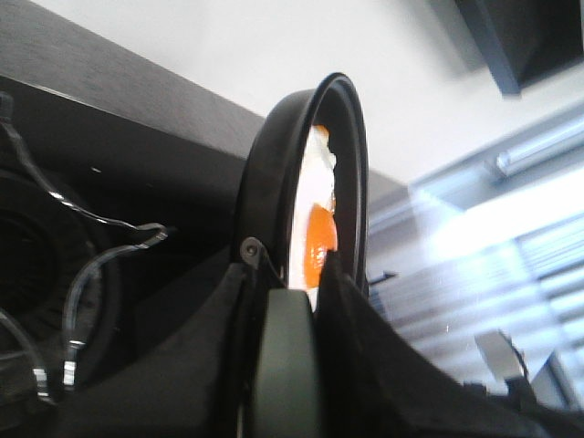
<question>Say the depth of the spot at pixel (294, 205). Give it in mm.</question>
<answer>157</answer>
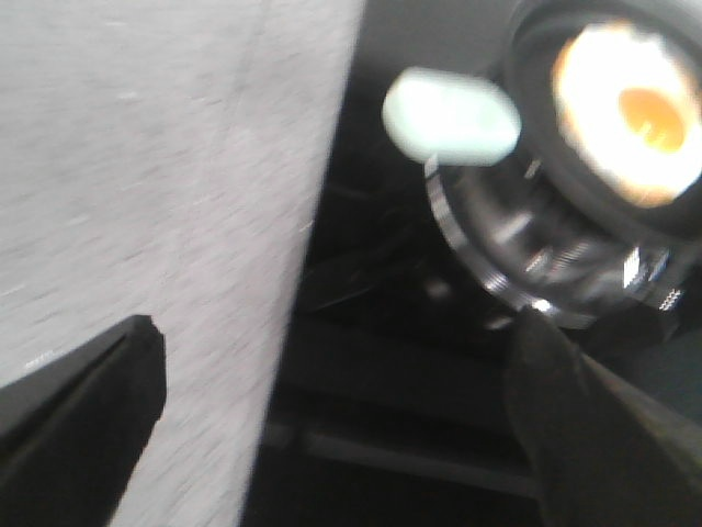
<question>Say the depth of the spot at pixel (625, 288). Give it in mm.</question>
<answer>315</answer>
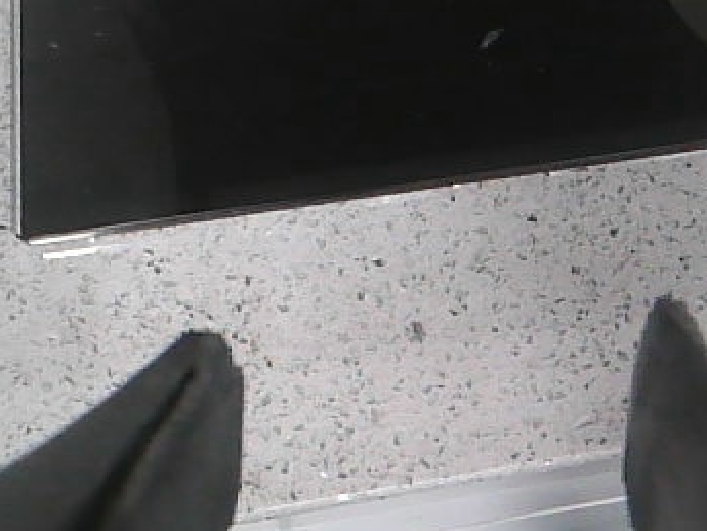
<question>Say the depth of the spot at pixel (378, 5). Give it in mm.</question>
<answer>316</answer>
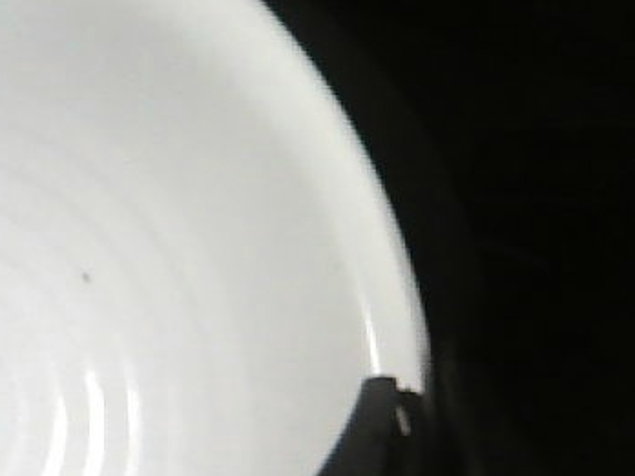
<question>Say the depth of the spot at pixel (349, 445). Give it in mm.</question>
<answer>99</answer>
